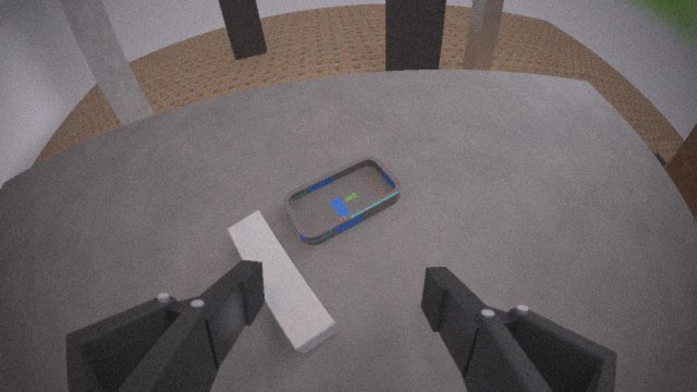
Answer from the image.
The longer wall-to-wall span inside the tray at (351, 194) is 81 mm.
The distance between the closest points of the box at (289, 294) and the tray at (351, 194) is 16 mm.
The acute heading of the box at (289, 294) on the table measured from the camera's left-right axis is 54°.
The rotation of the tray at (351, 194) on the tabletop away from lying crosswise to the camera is 30°.
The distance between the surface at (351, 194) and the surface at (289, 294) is 100 mm.
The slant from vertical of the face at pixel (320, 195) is 89°.
